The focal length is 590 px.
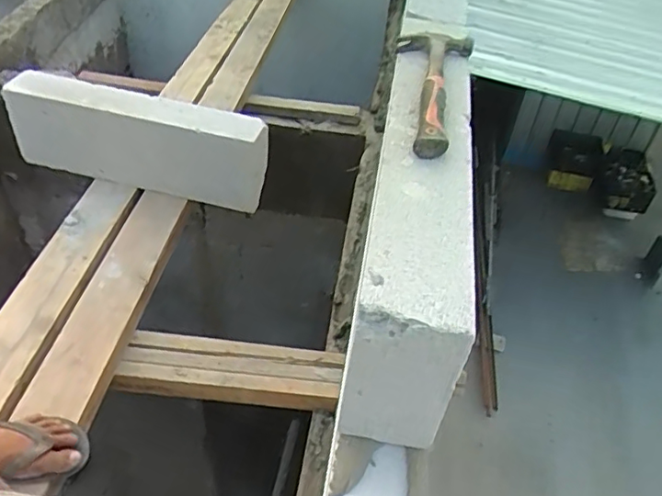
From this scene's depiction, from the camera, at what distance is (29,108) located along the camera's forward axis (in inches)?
50.24

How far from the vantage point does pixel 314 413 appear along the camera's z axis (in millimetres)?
1087

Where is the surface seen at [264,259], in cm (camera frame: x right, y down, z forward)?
(-24.3, 4.2, 214.3)

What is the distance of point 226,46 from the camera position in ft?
6.15

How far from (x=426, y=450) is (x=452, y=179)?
286 mm

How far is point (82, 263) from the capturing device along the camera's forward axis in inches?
46.97

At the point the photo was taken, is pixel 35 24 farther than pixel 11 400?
Yes

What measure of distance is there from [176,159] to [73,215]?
0.835 feet

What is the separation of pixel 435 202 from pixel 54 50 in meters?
2.18

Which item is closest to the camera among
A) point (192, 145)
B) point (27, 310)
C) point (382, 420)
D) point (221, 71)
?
point (382, 420)

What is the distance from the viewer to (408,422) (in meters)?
0.58

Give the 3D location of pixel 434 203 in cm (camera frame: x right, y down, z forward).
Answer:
(10.4, -4.5, 59.1)

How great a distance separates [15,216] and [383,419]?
1.98 metres

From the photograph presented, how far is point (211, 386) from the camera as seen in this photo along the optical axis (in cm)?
106.5

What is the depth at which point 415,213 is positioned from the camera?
1.898ft

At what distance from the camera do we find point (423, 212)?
580mm

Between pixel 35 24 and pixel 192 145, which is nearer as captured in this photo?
pixel 192 145

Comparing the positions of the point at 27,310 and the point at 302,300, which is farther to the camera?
the point at 302,300

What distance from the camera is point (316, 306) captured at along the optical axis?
231.1 centimetres

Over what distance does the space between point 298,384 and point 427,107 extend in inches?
23.54

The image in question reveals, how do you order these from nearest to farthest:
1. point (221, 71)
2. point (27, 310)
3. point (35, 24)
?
point (27, 310) < point (221, 71) < point (35, 24)

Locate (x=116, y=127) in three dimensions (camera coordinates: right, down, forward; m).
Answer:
(-0.461, -0.260, 1.264)

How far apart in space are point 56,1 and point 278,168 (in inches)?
44.82
